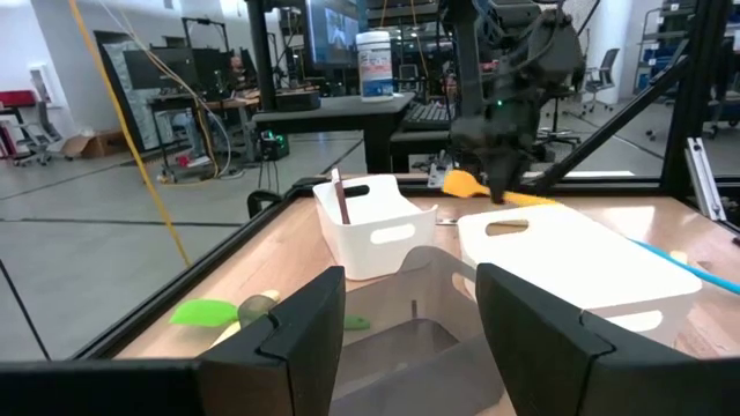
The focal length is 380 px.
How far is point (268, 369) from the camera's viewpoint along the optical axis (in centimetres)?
5.3

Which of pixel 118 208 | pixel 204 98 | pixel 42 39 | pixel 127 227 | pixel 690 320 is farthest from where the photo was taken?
pixel 42 39

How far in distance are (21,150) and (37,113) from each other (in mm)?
578

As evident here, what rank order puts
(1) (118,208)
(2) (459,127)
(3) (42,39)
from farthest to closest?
(3) (42,39) > (1) (118,208) > (2) (459,127)

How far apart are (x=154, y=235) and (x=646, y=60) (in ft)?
19.048

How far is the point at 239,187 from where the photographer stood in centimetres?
401.5

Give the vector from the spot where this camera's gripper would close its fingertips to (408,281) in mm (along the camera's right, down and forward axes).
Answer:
(26, 52, 269)

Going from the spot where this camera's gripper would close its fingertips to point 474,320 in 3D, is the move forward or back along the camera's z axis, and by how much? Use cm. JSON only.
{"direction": "forward", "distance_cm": 21.6}

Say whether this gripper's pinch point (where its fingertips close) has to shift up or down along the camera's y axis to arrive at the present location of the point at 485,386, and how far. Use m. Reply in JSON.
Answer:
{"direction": "down", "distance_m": 0.109}

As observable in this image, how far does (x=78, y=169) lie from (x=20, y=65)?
1397 millimetres

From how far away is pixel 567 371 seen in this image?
0.063 m

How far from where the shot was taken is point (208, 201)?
12.006 feet

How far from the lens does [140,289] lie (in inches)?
86.54

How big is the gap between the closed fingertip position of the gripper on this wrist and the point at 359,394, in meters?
0.156

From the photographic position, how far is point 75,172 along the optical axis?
5069mm

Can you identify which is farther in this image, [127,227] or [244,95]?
[244,95]

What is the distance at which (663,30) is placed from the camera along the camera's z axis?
4.490 meters

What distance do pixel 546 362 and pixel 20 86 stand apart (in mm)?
6764

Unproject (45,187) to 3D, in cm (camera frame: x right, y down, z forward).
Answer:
(-404.6, -29.4, 457.5)

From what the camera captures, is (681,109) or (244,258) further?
(681,109)

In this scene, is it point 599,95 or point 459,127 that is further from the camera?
point 599,95

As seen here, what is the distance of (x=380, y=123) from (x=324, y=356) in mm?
1053

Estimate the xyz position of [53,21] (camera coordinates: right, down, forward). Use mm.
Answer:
(-4166, -2483, 4841)

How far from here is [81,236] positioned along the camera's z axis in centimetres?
305.4

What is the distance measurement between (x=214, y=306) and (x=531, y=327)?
39.9 centimetres

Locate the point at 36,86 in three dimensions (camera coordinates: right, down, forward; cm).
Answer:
(-441.0, -164.5, 485.5)

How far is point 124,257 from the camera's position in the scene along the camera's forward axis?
8.600 ft
